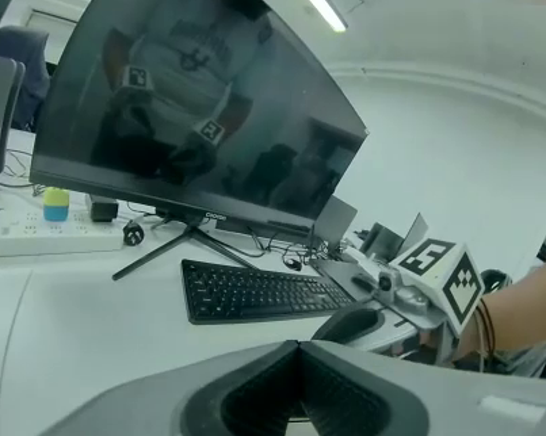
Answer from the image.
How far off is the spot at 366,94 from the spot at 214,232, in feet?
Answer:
10.5
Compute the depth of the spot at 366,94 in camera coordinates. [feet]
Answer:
8.7
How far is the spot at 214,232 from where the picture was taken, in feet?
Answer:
1.9
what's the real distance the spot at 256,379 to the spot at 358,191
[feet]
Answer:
8.8
